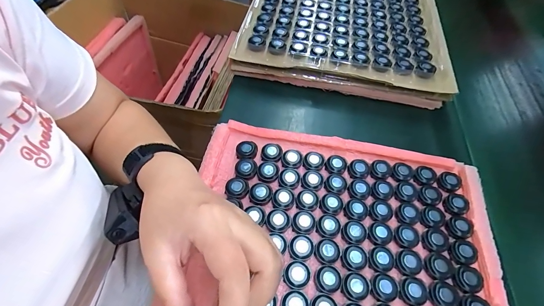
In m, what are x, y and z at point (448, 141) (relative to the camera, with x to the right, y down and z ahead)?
(0.307, -0.020, 0.479)

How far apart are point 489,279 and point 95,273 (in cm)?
43.7

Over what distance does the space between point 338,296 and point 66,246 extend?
26.9 cm

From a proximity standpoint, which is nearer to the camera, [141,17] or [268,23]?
[268,23]

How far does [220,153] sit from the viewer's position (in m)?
0.391

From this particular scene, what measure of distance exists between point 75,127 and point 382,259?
1.185 ft

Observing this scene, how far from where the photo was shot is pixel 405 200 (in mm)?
366

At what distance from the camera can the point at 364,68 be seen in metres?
0.464

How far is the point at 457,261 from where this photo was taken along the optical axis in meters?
0.326

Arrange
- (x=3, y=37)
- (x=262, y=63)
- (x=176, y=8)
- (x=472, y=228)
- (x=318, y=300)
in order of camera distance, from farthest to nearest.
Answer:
(x=176, y=8) → (x=262, y=63) → (x=472, y=228) → (x=318, y=300) → (x=3, y=37)

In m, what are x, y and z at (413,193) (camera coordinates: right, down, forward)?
(0.189, 0.055, 0.369)

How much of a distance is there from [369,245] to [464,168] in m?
0.195

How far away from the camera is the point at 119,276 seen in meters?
0.309

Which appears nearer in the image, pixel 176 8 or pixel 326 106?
pixel 326 106

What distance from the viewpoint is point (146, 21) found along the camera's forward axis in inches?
38.16

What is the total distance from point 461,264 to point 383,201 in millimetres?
109

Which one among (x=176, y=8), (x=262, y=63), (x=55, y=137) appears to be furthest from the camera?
(x=176, y=8)

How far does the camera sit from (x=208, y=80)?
2.522 ft

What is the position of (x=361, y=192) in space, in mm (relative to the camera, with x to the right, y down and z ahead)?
(118, 53, 365)

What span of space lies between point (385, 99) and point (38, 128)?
48.2cm

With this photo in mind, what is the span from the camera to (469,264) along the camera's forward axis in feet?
1.061

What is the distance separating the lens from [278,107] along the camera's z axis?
48.1 cm

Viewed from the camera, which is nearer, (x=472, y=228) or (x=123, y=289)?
(x=123, y=289)
